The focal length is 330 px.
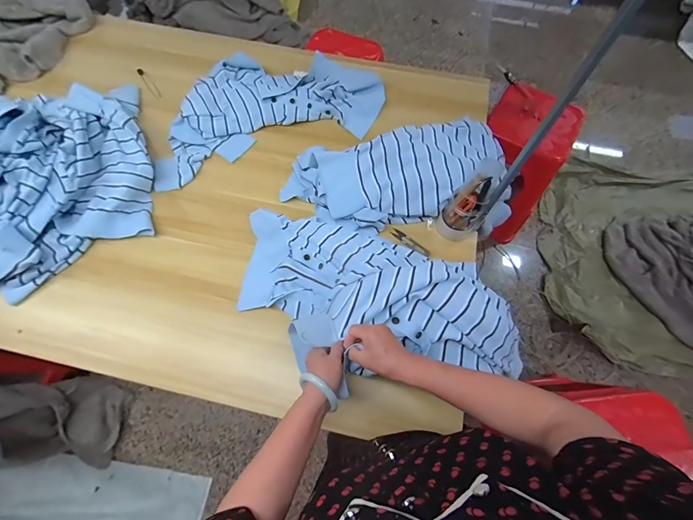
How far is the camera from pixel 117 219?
772 mm

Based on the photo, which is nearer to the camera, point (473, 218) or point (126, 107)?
point (473, 218)

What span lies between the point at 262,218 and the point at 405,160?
1.151 ft

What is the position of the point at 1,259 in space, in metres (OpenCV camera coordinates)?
(-0.720, 0.000, 0.681)

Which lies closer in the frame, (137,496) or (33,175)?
(33,175)

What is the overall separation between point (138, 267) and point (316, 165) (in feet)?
1.527

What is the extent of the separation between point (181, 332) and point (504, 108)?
129.6 centimetres

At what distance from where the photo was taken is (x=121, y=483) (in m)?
1.207

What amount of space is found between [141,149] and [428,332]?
77.6cm

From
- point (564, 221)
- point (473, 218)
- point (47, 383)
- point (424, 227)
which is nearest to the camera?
point (473, 218)

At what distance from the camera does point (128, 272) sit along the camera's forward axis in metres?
0.731

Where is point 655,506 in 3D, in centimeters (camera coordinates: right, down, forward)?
(18.7, 14.9, 19.8)

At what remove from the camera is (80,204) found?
769mm

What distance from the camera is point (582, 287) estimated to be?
1.498m

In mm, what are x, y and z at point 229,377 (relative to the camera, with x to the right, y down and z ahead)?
(-240, 240, 671)

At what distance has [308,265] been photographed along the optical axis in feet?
2.276

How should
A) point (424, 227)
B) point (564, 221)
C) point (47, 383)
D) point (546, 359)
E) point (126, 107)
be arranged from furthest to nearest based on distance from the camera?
1. point (564, 221)
2. point (546, 359)
3. point (47, 383)
4. point (126, 107)
5. point (424, 227)

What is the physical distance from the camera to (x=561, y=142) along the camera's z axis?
45.63 inches

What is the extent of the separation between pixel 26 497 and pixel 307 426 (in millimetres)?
1487

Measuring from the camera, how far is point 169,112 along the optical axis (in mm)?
925

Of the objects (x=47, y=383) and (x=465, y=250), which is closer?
(x=465, y=250)

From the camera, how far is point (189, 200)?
2.661 ft

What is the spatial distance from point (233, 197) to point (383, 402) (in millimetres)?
589
